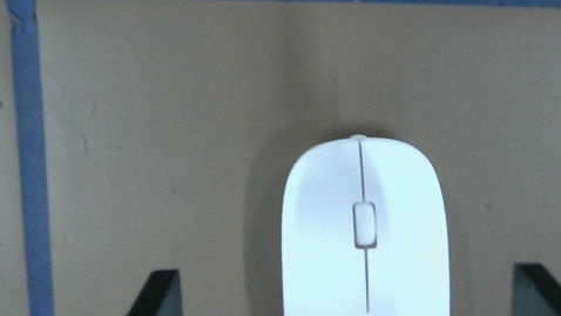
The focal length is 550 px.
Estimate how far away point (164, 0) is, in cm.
19.1
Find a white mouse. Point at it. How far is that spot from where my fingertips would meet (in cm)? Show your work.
Where the fingertips would meet: at (342, 278), depth ≈ 16.0 cm
White mouse: at (364, 217), depth ≈ 18.4 cm
Ahead = object depth - fingertip depth = 18.4 - 16.0 = 2.4 cm
Right of the fingertips ≈ 0.9 cm
Down from the fingertips ≈ -1.2 cm
Straight-line distance = √(ahead² + right² + down²) = √(2.4² + 0.9² + (-1.2)²) = 2.8 cm
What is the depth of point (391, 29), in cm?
19.2
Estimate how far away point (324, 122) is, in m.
0.199
